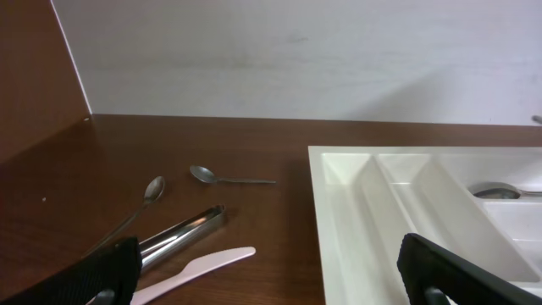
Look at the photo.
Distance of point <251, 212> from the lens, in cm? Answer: 36.4 cm
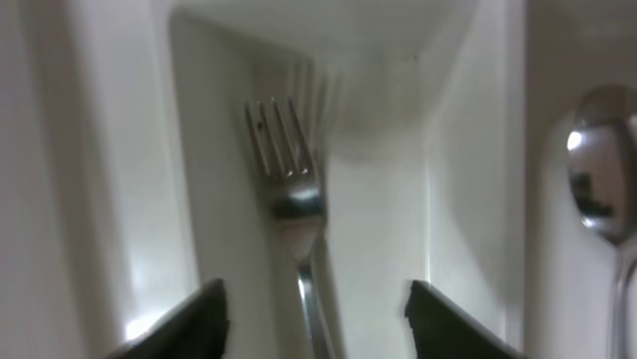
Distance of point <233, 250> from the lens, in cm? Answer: 13.8 cm
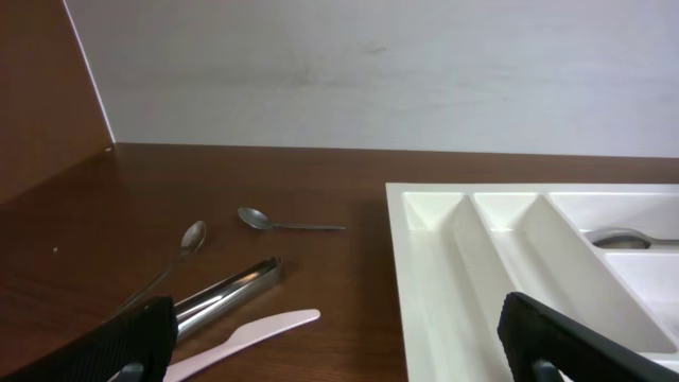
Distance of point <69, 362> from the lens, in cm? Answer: 6.0 cm
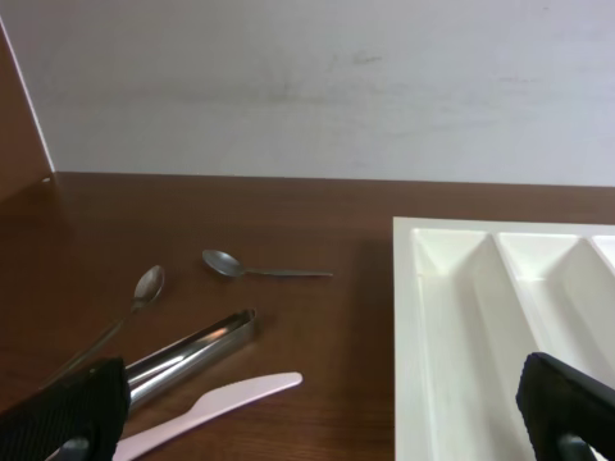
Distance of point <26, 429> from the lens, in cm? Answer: 6.7 cm
